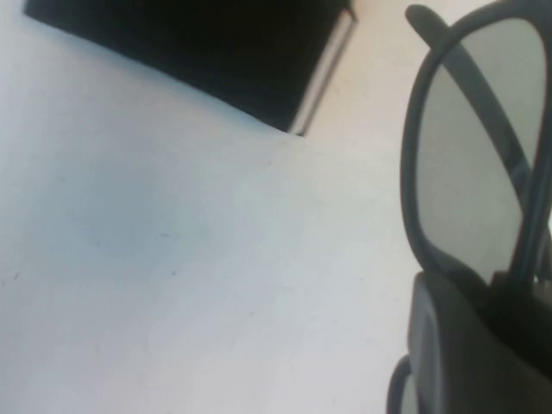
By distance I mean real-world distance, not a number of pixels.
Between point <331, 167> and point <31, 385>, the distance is 255 mm.
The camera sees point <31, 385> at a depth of 360 mm.
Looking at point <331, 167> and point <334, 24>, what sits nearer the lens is point <334, 24>.
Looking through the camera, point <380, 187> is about 284 mm away.
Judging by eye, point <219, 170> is 305 mm from the camera.
